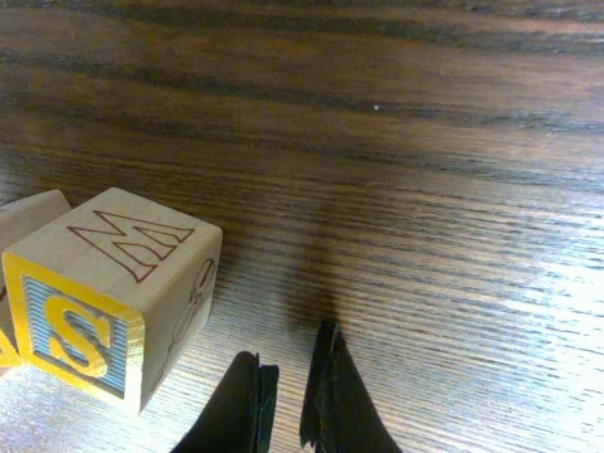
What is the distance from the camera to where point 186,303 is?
0.269 ft

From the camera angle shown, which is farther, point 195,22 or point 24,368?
point 24,368

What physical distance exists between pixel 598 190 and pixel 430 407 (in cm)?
5.8

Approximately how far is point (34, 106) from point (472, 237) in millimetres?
97

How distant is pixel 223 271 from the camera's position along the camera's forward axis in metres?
0.10

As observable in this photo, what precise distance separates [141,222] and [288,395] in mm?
60

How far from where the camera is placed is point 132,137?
85 millimetres

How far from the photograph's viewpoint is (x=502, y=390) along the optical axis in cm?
8.9

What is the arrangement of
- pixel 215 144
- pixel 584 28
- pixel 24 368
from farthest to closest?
pixel 24 368 → pixel 215 144 → pixel 584 28

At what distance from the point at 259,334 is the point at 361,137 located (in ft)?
0.18

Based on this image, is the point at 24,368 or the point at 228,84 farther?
the point at 24,368

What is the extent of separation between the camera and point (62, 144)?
0.09m

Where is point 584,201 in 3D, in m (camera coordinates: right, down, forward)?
(0.045, -0.004, 0.069)

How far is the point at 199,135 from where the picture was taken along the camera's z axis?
3.18 inches

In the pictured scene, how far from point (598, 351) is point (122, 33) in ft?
0.35

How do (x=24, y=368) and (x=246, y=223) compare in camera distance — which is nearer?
(x=246, y=223)

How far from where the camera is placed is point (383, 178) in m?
0.07

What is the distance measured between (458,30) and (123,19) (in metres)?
0.06

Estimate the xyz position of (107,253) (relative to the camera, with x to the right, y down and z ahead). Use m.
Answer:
(-0.036, 0.005, 0.073)

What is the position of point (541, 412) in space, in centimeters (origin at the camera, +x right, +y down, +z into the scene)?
(4.9, 3.8, 8.9)

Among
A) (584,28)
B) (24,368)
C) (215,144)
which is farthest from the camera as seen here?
(24,368)

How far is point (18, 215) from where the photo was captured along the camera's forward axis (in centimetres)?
8.5

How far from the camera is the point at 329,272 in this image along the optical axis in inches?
3.43
